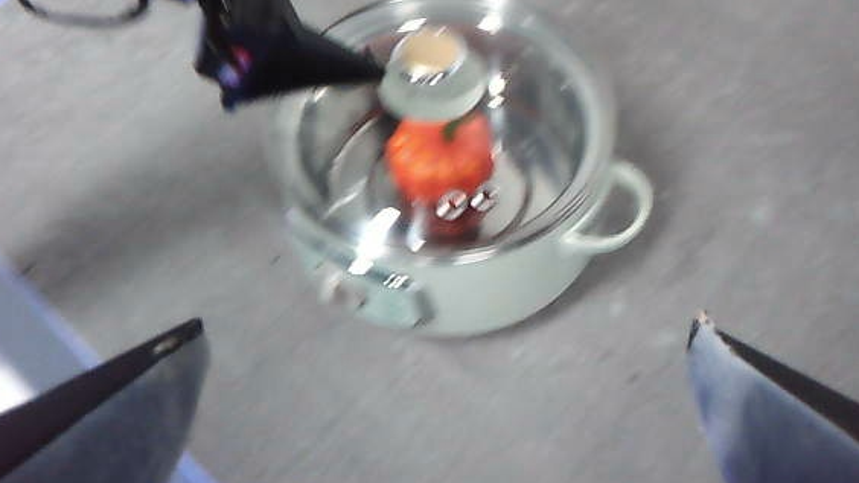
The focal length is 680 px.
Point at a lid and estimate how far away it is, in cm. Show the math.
Position in the image: (480, 139)
Edge pixels: (274, 129), (613, 119)
Apparent span = √((613 − 274)² + (129 − 119)²) = 339 px
Real span ≈ 23.6 cm
Distance = focal length × real span ÷ apparent span = 680 × 23.6 ÷ 339 = 47.3 cm
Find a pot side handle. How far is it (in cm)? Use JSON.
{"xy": [629, 177], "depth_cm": 45.7}
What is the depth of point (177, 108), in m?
0.671
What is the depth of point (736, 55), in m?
0.662
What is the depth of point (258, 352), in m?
0.530
